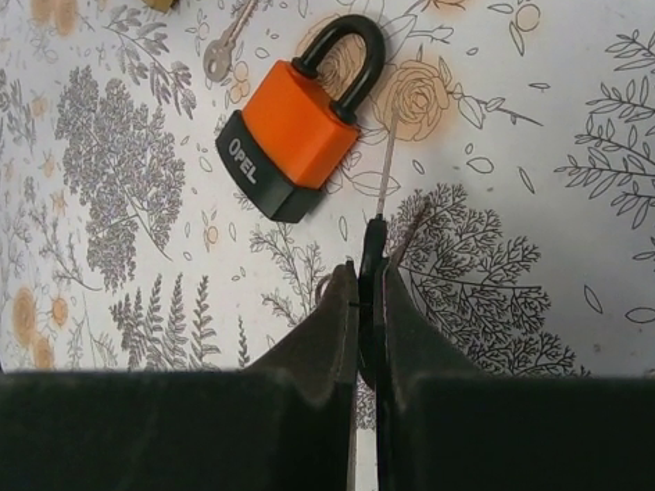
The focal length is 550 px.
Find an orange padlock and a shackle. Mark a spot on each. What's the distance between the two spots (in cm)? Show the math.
Orange padlock: pixel (286, 142), depth ≈ 18.3 cm
Shackle: pixel (354, 24), depth ≈ 18.3 cm
Difference in the image plane ≈ 4.6 cm
Depth difference = 18.3 - 18.3 = 0.0 cm
Distance = √(difference in the image plane² + depth difference²) = √(4.6² + 0.0²) = 4.6 cm
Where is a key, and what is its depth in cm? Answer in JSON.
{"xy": [218, 54], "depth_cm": 24.3}
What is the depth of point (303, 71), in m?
0.194
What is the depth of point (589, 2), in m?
0.145
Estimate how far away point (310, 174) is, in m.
0.184
